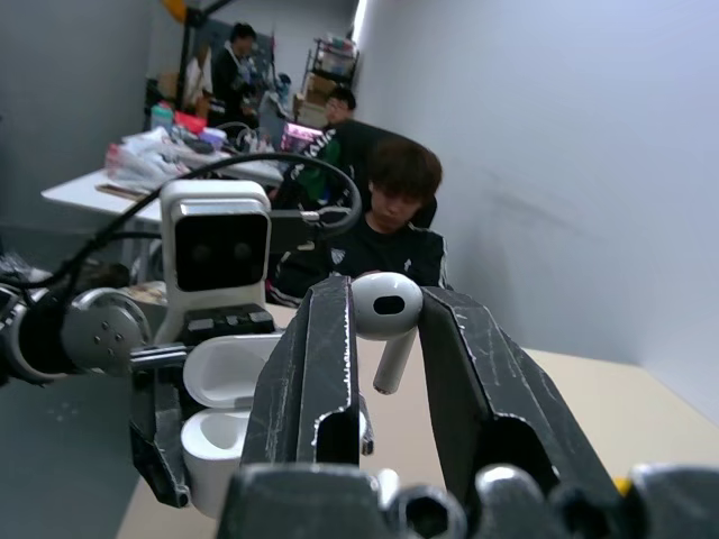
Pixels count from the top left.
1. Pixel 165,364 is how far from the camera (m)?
approx. 0.168 meters
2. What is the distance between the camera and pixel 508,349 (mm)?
approx. 70 millimeters
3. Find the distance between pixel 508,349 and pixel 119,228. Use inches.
approx. 10.3 inches
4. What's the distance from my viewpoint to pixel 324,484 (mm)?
approx. 44 millimeters
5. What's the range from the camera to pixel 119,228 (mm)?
approx. 268 millimeters
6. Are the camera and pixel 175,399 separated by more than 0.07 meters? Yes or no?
yes
